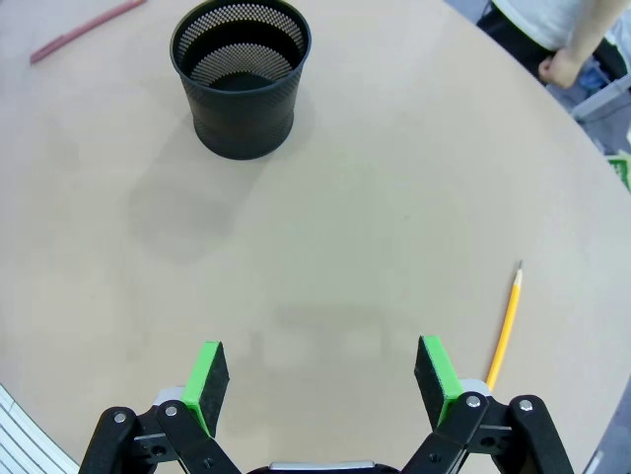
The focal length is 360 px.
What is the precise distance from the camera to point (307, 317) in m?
0.264

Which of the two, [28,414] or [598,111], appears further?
[598,111]

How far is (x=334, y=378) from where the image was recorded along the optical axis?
26.0 cm

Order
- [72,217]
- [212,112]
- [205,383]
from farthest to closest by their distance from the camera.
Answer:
[72,217] → [212,112] → [205,383]

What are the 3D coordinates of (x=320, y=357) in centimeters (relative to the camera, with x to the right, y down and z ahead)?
(0.4, 8.3, 26.1)

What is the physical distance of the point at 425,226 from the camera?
289 mm

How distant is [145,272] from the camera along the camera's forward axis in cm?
24.9

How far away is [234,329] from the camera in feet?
0.834

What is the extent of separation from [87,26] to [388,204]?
0.353 meters

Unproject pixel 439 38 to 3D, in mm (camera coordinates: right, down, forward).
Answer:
(133, -225, 324)

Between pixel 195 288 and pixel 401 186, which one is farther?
pixel 401 186

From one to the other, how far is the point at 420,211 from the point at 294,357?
0.510 feet

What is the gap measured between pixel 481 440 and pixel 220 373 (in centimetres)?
10.6

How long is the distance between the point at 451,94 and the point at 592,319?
0.946 ft

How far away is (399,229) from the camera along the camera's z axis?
285mm

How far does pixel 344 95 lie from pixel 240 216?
140 millimetres

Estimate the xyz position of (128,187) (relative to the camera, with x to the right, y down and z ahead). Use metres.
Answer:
(-0.149, -0.048, 0.256)

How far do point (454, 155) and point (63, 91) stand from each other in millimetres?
373

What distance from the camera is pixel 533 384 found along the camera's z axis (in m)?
0.286

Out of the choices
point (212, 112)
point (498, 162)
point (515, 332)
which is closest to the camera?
point (212, 112)

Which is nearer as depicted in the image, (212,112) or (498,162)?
(212,112)

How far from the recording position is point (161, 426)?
9.9 centimetres

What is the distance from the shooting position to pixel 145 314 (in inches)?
9.65
